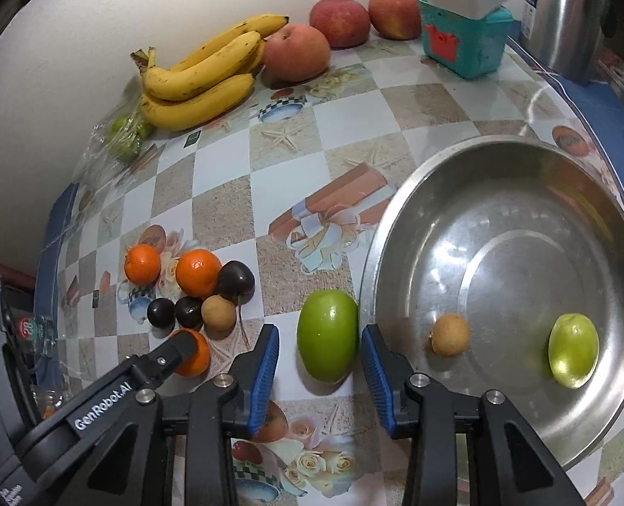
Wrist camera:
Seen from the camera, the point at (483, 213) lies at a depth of 15.3cm.
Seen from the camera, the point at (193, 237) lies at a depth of 22.3cm.
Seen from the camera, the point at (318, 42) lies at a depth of 20.2cm.
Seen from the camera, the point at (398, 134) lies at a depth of 18.9cm.
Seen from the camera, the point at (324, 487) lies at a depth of 13.0cm.
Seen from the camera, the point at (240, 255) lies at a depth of 20.2cm.
